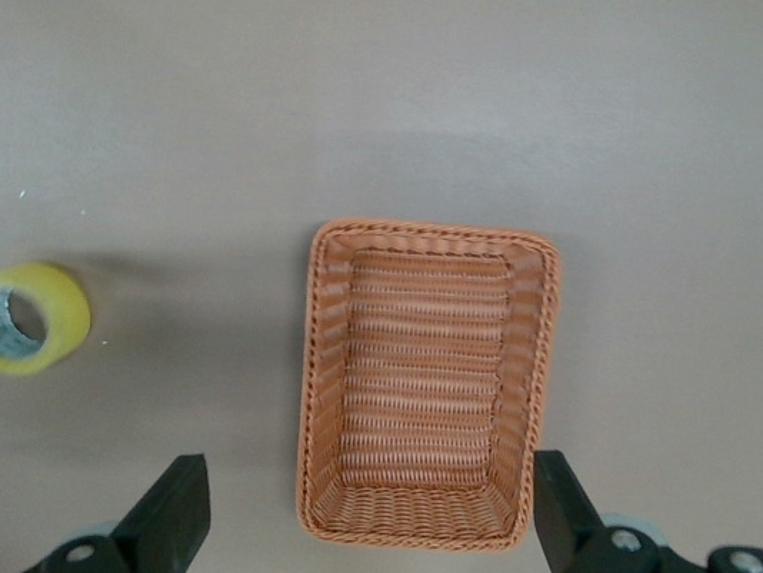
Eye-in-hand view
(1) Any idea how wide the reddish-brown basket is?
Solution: 24.1 cm
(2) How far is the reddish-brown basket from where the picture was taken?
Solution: 60.1 cm
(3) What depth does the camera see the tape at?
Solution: 55.8 cm
